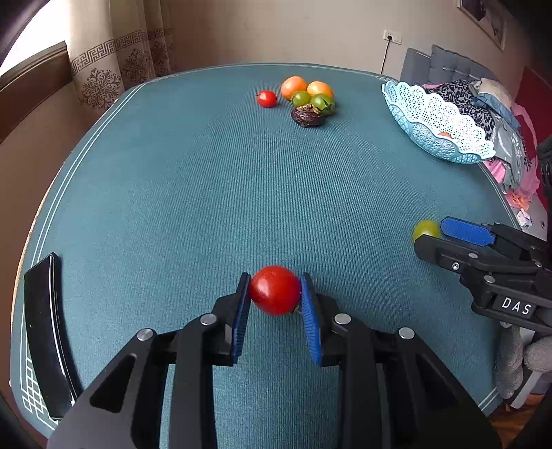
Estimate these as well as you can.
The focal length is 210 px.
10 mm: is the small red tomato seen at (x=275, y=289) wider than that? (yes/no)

Yes

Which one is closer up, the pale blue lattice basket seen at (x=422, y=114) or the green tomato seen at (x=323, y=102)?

The green tomato

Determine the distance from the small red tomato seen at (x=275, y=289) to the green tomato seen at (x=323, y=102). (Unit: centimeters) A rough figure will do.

Around 25 cm

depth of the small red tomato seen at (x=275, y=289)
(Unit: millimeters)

Around 106 mm

